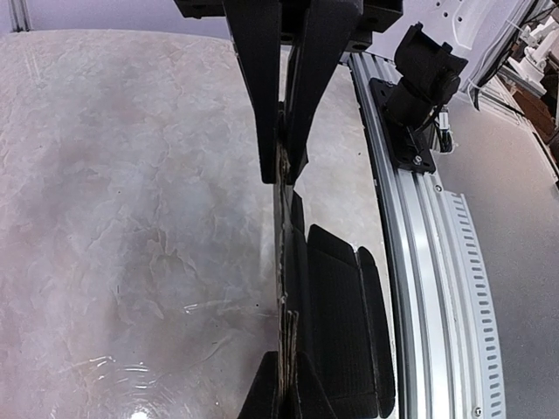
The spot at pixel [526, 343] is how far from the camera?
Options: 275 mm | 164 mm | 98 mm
275 mm
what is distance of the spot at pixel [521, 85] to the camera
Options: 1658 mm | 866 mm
866 mm
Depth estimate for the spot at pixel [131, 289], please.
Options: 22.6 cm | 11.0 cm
22.6 cm
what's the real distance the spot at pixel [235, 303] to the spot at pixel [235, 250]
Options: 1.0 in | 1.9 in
1.9 in
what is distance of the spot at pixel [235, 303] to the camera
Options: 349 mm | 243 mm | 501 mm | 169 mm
243 mm
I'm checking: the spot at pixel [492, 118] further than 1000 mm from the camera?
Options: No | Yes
No
